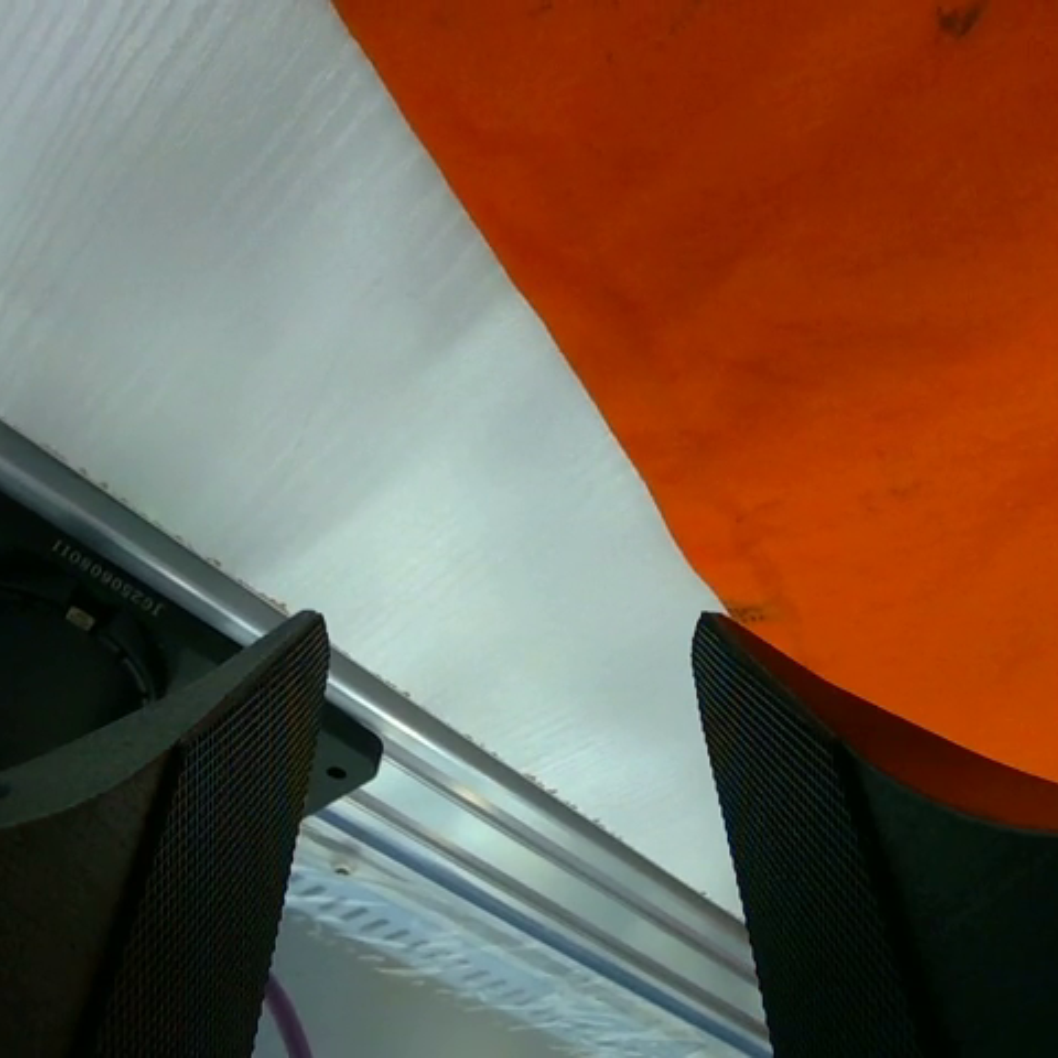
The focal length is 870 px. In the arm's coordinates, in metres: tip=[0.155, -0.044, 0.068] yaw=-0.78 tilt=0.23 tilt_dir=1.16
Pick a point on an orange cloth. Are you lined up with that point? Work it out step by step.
Orange cloth: pixel (873, 265)
Going straight down, the gripper lands at: (531, 449)
Error right in the picture ~ 0.065 m
Error up in the picture ~ 0.047 m
Picture right, in the arm's axes = (cos(yaw), sin(yaw)) = (cos(-0.78), sin(-0.78)) = (0.711, -0.703)
Picture up, in the arm's axes = (-sin(yaw), cos(yaw)) = (0.703, 0.711)
Move = error right * picture right + error up * picture up = 0.065 * (0.711, -0.703) + 0.047 * (0.703, 0.711) = (0.079, -0.012) m
New position = tip + move = (0.155, -0.044) + (0.079, -0.012) = (0.234, -0.056) m
Length of the move = sqrt(0.079**2 + (-0.012)**2) = 0.080 m
Lined up (within 0.02 m)? 0.080 >= 0.02, so no
